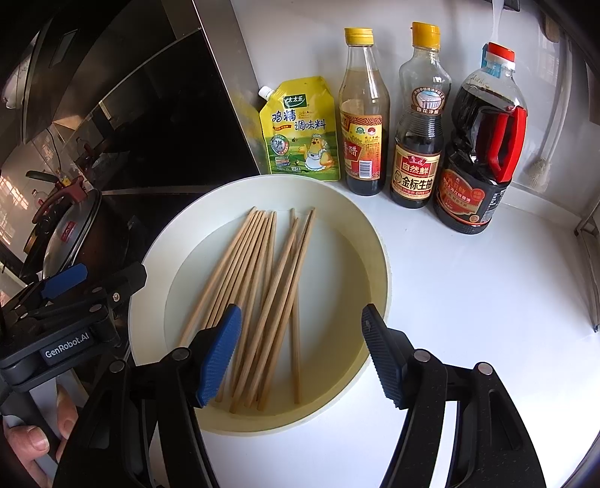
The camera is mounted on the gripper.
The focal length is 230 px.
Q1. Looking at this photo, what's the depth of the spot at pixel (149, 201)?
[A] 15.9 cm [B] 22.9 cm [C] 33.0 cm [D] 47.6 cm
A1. [D] 47.6 cm

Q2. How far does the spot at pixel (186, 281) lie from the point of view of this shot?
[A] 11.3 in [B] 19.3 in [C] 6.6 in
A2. [A] 11.3 in

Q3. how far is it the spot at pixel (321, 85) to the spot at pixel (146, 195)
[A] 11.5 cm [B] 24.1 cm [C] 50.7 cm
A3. [C] 50.7 cm

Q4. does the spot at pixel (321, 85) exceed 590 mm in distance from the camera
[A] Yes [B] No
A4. [B] No

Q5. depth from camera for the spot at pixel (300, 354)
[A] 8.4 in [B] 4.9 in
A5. [A] 8.4 in

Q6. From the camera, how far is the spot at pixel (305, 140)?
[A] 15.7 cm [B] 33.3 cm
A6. [B] 33.3 cm

